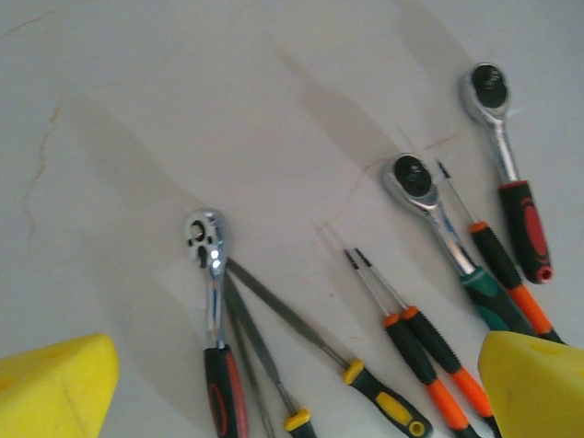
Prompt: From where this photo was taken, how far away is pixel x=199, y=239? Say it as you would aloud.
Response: eight inches

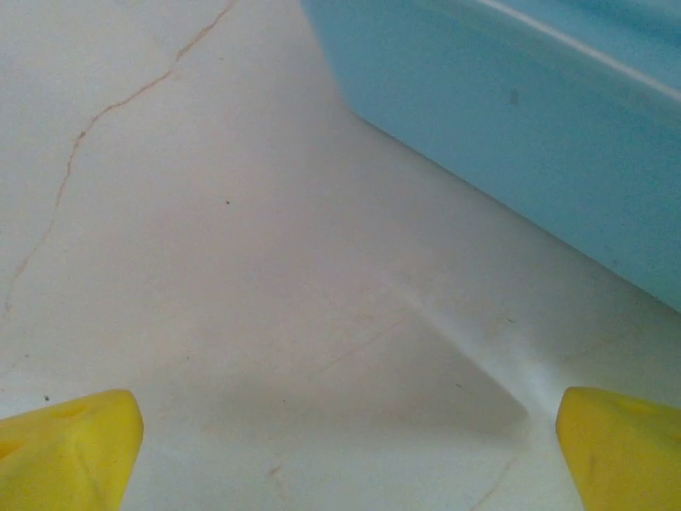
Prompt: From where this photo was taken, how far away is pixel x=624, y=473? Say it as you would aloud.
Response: three inches

